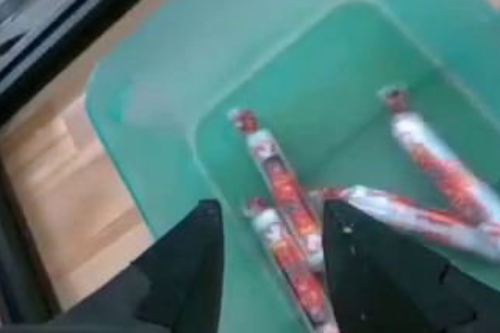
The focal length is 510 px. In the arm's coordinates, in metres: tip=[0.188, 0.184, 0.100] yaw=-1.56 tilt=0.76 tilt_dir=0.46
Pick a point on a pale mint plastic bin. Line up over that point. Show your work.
Pale mint plastic bin: pixel (177, 82)
Going straight down, the gripper lands at: (356, 259)
Offset right in the picture ≈ -0.069 m
Offset up in the picture ≈ 0.078 m
Picture right, in the arm's axes = (cos(yaw), sin(yaw)) = (cos(-1.56), sin(-1.56)) = (0.011, -1.000)
Picture up, in the arm's axes = (-sin(yaw), cos(yaw)) = (1.000, 0.011)
Move = offset right * picture right + offset up * picture up = -0.069 * (0.011, -1.000) + 0.078 * (1.000, 0.011) = (0.077, 0.070) m
New position = tip + move = (0.188, 0.184) + (0.077, 0.070) = (0.265, 0.254) m
Distance to move = sqrt(0.077^2 + 0.070^2) = 0.104 m
Already lined up (within 0.02 m)? 0.104 >= 0.02, so no
